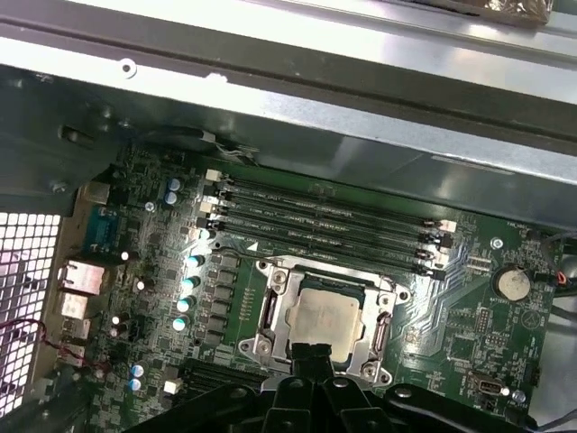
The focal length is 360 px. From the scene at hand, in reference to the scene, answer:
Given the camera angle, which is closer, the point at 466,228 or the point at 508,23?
the point at 466,228

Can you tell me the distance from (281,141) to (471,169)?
0.268 feet

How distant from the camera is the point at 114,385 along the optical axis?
23.8 cm

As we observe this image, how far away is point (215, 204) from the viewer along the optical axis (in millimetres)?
225

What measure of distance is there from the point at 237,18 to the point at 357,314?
9.01 inches

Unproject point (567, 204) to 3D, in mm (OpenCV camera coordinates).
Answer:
(129, -7, 162)

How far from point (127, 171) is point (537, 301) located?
0.931 feet

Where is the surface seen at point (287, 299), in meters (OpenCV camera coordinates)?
(0.001, 0.051, 0.229)

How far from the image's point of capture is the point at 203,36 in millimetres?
87

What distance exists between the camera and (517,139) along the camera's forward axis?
8.6cm

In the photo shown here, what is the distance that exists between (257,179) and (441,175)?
0.12 m

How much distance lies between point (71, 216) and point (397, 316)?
0.691 feet

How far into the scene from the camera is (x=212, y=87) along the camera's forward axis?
0.289 feet

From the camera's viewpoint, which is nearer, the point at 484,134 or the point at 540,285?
the point at 484,134

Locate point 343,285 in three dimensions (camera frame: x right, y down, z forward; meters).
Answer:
(0.036, 0.042, 0.229)

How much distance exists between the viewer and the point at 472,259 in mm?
232

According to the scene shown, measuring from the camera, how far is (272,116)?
88 millimetres

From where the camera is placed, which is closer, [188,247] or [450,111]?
[450,111]

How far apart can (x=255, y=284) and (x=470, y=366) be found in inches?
5.92

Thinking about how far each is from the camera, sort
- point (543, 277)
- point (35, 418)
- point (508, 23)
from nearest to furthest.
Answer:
point (35, 418) → point (543, 277) → point (508, 23)

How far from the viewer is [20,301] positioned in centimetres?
18.5

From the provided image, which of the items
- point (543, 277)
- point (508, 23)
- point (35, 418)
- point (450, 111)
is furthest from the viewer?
point (508, 23)

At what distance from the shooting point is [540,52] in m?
0.26
